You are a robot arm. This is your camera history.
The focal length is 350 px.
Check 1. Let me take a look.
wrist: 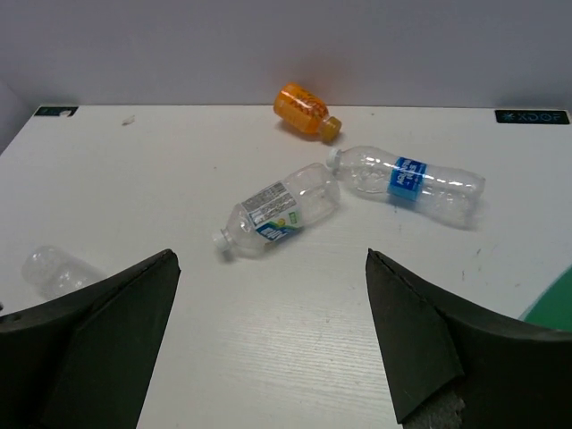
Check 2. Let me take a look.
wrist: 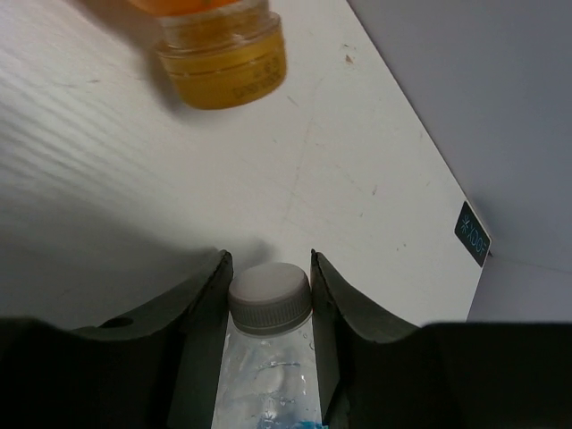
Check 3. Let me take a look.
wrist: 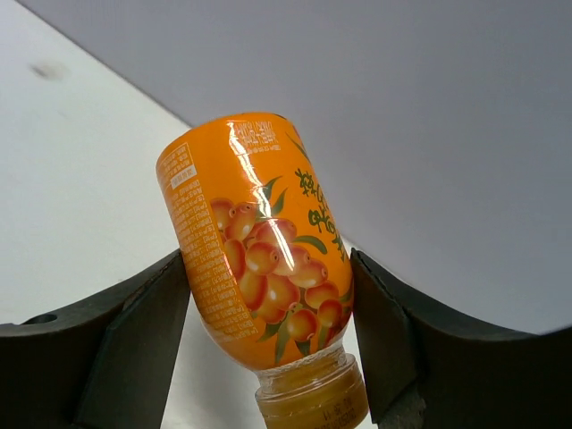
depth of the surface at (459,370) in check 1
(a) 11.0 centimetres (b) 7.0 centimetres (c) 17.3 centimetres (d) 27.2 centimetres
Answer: b
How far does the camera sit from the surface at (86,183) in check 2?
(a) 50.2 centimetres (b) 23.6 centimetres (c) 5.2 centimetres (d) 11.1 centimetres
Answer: d
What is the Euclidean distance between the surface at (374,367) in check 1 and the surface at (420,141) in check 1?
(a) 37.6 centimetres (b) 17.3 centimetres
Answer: a
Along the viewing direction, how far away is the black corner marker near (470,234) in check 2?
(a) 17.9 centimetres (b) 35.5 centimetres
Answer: b
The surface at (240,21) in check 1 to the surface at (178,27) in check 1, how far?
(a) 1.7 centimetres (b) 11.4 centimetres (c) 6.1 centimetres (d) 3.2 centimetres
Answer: b
